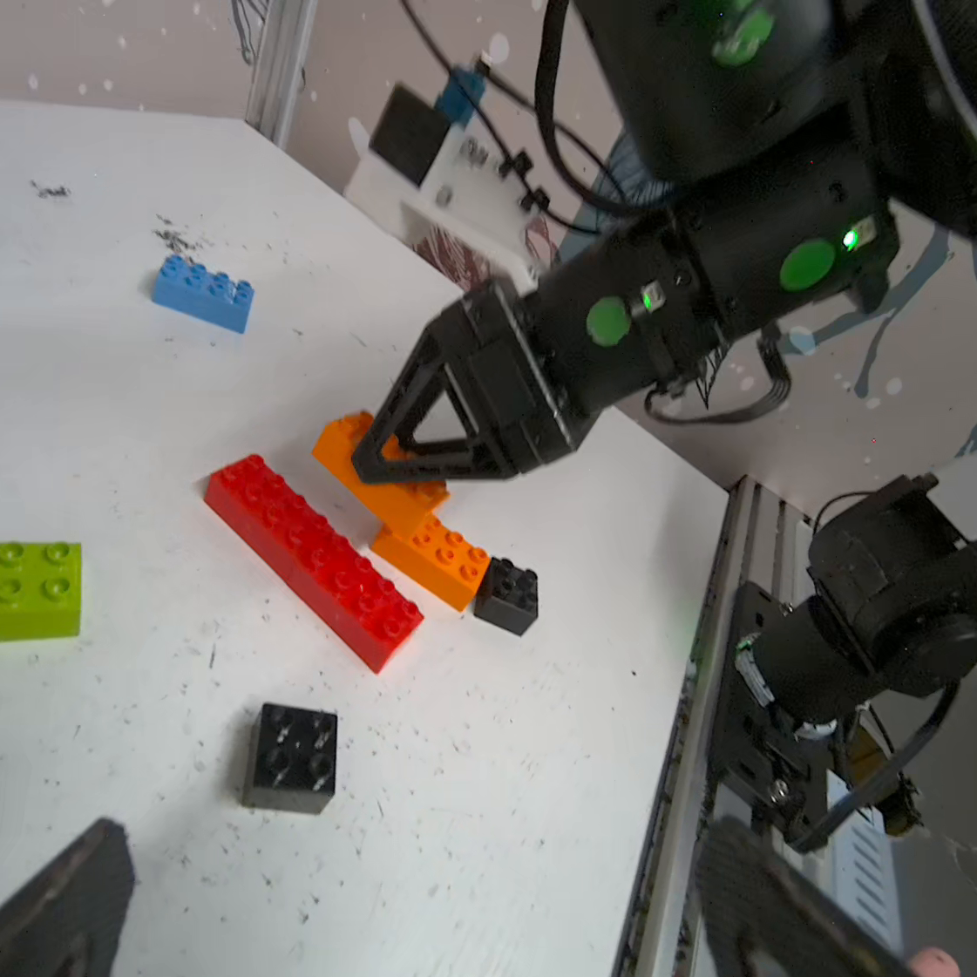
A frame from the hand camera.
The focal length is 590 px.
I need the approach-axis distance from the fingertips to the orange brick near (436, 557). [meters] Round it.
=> 0.22 meters
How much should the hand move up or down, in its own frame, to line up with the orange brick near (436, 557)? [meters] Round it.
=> 0.08 meters down
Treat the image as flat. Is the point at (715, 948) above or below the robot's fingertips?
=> Below
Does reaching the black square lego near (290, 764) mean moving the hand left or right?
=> Left
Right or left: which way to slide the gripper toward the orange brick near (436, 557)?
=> Right
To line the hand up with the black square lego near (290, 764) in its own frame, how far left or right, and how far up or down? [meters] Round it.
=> 0.05 meters to the left, 0.09 meters down
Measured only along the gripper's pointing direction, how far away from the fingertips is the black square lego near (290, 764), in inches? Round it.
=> 4 inches
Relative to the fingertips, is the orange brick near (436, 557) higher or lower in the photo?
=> Higher
